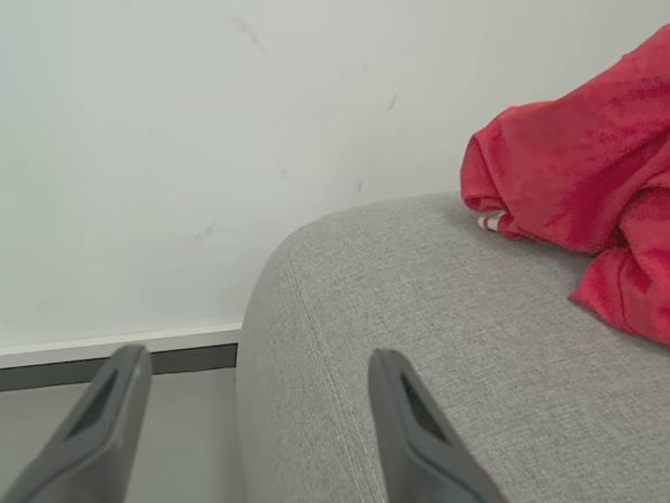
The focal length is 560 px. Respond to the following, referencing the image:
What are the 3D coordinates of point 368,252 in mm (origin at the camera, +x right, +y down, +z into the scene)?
(19, 1, 360)

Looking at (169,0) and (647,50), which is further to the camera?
(169,0)

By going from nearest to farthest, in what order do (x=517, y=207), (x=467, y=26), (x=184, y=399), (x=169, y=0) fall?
1. (x=517, y=207)
2. (x=169, y=0)
3. (x=467, y=26)
4. (x=184, y=399)

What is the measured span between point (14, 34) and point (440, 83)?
433 millimetres

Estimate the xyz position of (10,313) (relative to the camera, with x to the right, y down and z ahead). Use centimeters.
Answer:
(-40.2, 7.3, 64.4)

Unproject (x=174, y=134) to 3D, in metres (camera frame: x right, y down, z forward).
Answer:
(-0.173, -0.125, 0.599)

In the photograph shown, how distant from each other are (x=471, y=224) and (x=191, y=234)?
0.38 metres

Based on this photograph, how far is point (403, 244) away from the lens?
36.2 cm

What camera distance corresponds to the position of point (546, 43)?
655 mm

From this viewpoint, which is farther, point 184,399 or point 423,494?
point 184,399

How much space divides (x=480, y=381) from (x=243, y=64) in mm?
443

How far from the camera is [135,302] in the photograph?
2.231 ft

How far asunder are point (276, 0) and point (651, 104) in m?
0.40

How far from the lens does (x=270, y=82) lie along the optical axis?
1.971 ft

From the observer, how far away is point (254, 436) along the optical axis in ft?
1.09

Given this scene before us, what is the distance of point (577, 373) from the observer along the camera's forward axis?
0.25 m

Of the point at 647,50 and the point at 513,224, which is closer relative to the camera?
the point at 647,50

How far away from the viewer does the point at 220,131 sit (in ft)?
2.00

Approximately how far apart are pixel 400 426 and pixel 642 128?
240mm

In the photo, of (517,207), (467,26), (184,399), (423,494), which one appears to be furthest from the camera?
(184,399)

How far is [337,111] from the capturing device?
2.076 feet

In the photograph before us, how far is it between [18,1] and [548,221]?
19.57 inches

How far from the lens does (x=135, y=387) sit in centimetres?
9.2
